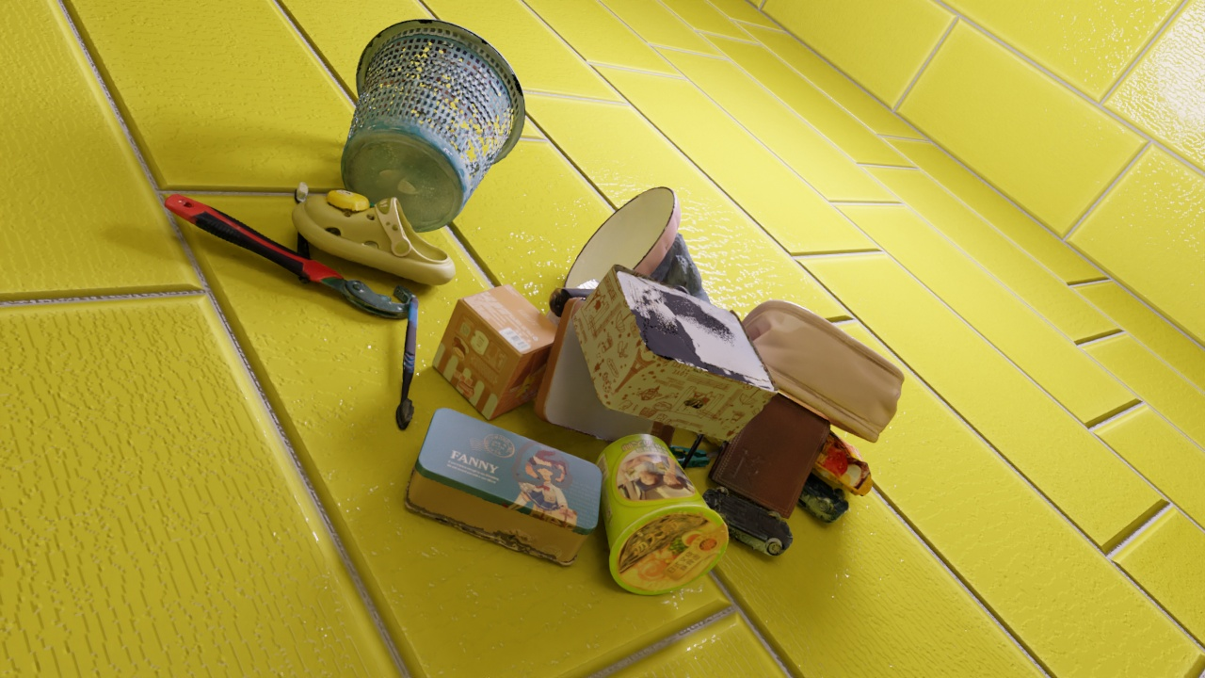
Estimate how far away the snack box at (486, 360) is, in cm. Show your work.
Edge pixels: (450, 315), (539, 386)
True size parallel to the image plane ≈ 11.7 cm
Size in the image = sqrt((539 - 450)^2 + (386 - 315)^2) = 114 px
Focal length ≈ 860 px
Depth = focal length * true size / size in the image = 860 * 11.7 / 114 = 88.3 cm
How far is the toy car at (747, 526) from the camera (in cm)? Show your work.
Edge pixels: (702, 496), (793, 540)
True size parallel to the image plane ≈ 10.5 cm
Size in the image = sqrt((793 - 702)^2 + (540 - 496)^2) = 101 px
Depth = focal length * true size / size in the image = 860 * 10.5 / 101 = 89.4 cm
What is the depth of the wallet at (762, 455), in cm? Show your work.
Edge pixels: (794, 401), (747, 499)
True size parallel to the image plane ≈ 12.0 cm
Size in the image = sqrt((794 - 747)^2 + (499 - 401)^2) = 109 px
Depth = focal length * true size / size in the image = 860 * 12.0 / 109 = 94.7 cm
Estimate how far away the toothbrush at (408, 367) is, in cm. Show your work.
Edge pixels: (406, 289), (406, 429)
True size parallel to the image plane ≈ 14.3 cm
Size in the image = 429 - 289 = 140 px
Depth = focal length * true size / size in the image = 860 * 14.3 / 140 = 87.8 cm
